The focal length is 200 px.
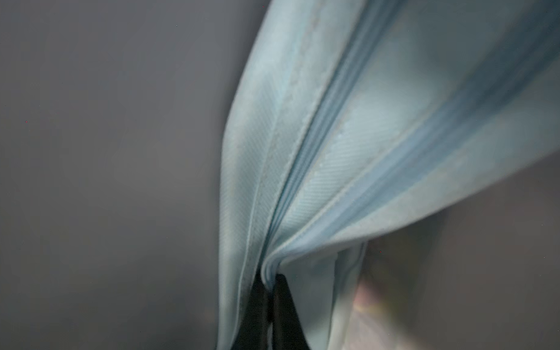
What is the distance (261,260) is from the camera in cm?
10.1

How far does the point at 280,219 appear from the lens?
4.00 inches

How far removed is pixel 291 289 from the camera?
11.4 centimetres

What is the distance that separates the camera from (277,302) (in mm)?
76

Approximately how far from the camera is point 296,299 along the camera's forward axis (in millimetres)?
121

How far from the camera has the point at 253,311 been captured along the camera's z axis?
7.5 cm
